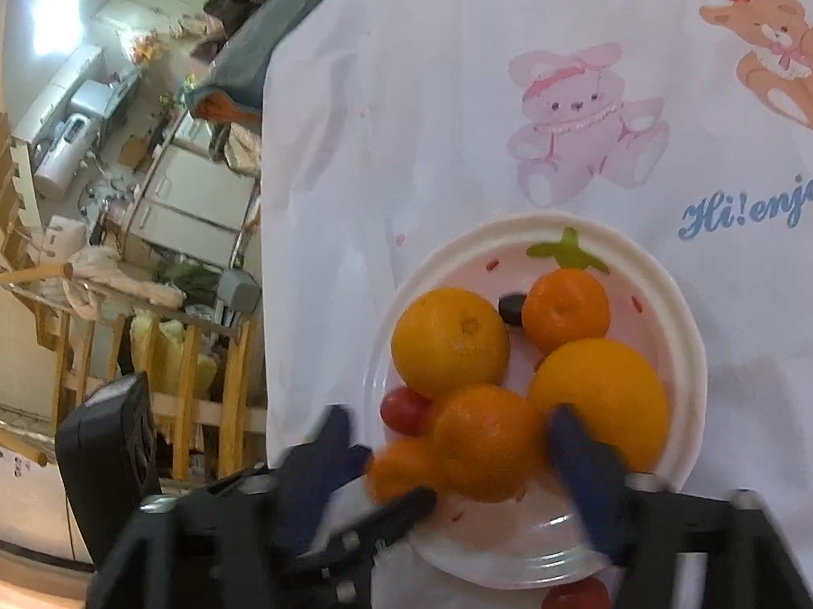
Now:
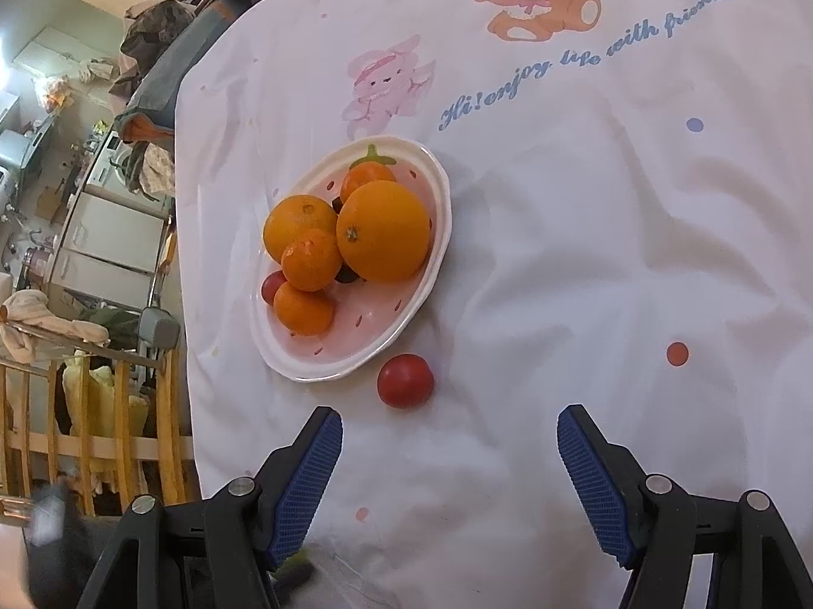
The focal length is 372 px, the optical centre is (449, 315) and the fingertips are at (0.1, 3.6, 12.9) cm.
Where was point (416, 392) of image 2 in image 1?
out of view
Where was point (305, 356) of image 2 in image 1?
[438, 521]
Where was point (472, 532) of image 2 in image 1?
out of view
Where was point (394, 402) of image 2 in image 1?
out of view
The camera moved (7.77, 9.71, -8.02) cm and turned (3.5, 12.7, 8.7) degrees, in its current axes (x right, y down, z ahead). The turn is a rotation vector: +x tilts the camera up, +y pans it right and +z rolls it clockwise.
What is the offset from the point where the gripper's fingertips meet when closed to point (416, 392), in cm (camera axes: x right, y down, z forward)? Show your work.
Match in image 1: out of view, so can't triangulate
Depth ≈ 20.3 cm
Right of the camera = (x − centre x) × depth / focal length = (416 − 449) × 20.3 / 372 = -1.8 cm
Down from the camera = (y − centre y) × depth / focal length = (392 − 315) × 20.3 / 372 = 4.2 cm
From the fingertips = (right, down, depth) − fingertips = (-1.8, 4.2, 20.3) − (0.1, 3.6, 12.9) = (-1.9, 0.6, 7.4) cm
If I closed now, would that point be between the fingertips? no
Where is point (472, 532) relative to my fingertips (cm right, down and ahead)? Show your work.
Match in image 1: out of view, so can't triangulate
Depth ≈ 16.8 cm
Right of the camera ≈ 1.2 cm
Down from the camera ≈ 11.1 cm
From the fingertips = (right, down, depth) − fingertips = (1.2, 11.1, 16.8) − (0.1, 3.6, 12.9) = (1.1, 7.5, 3.9) cm
If I closed now, would that point be between the fingertips? no
